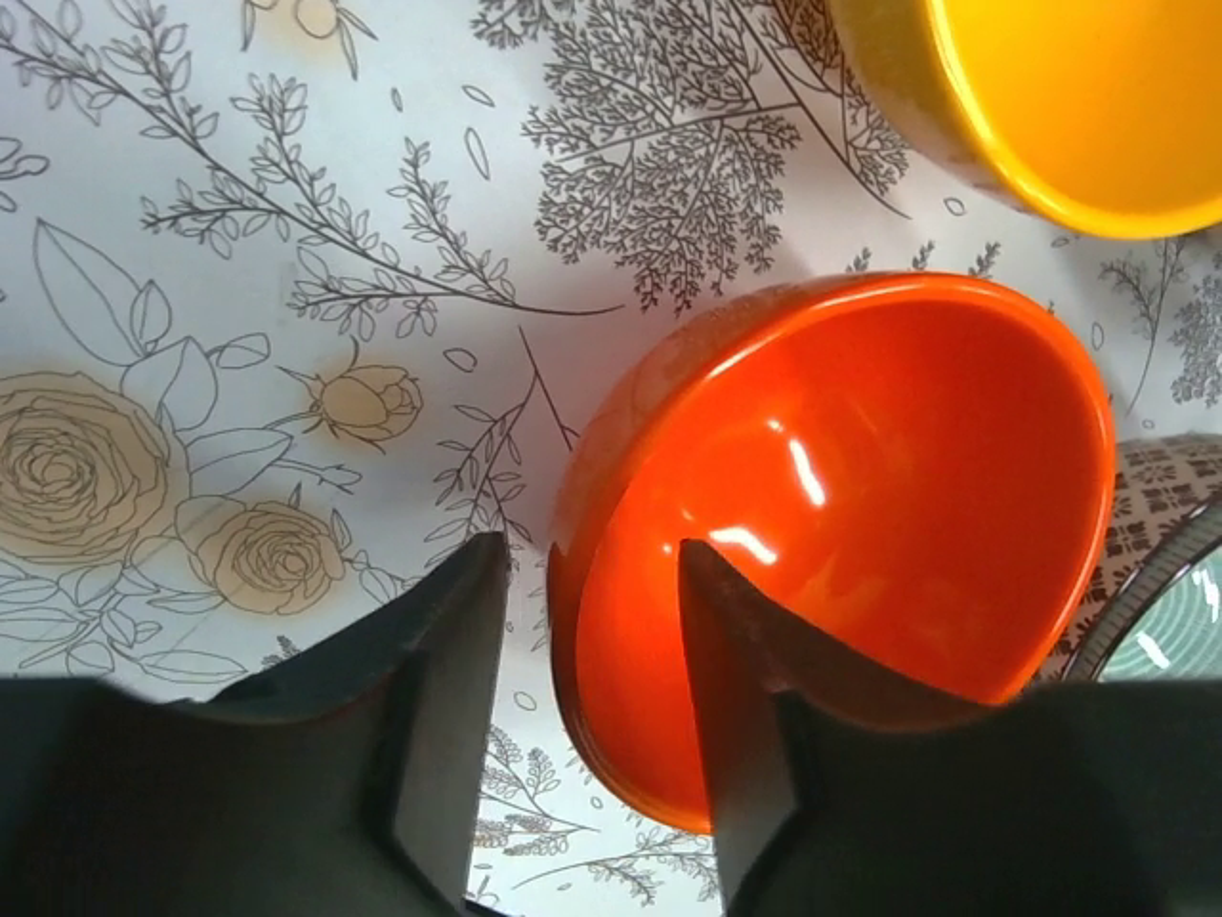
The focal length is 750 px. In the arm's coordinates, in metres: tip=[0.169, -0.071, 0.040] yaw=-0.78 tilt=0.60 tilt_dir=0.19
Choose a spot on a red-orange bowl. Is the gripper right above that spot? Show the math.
Red-orange bowl: at (888, 444)
Spot straight below the gripper: (551, 505)
Gap right in the image ≈ 0.067 m
Gap up in the image ≈ 0.016 m
Image right, in the arm's axes = (cos(yaw), sin(yaw)) = (cos(-0.78), sin(-0.78)) = (0.711, -0.703)
Image up, in the arm's axes = (-sin(yaw), cos(yaw)) = (0.703, 0.711)
Move = gap right × image right + gap up × image up = 0.067 × (0.711, -0.703) + 0.016 × (0.703, 0.711) = (0.059, -0.036) m
Target = tip + move = (0.169, -0.071) + (0.059, -0.036) = (0.228, -0.107) m
Distance to move = √(0.059² + (-0.036)²) = 0.069 m
Lined up (within 0.02 m)? 0.069 ≥ 0.02, so no
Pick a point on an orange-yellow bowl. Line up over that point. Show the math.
Orange-yellow bowl: at (1075, 109)
Spot straight below the gripper: (551, 505)
Gap right in the image ≈ 0.082 m
Gap up in the image ≈ 0.082 m
Image right, in the arm's axes = (cos(yaw), sin(yaw)) = (cos(-0.78), sin(-0.78)) = (0.711, -0.703)
Image up, in the arm's axes = (-sin(yaw), cos(yaw)) = (0.703, 0.711)
Move = gap right × image right + gap up × image up = 0.082 × (0.711, -0.703) + 0.082 × (0.703, 0.711) = (0.116, 0.001) m
Target = tip + move = (0.169, -0.071) + (0.116, 0.001) = (0.285, -0.070) m
Distance to move = √(0.116² + 0.001²) = 0.116 m
Lined up already (within 0.02 m)? 0.116 ≥ 0.02, so no
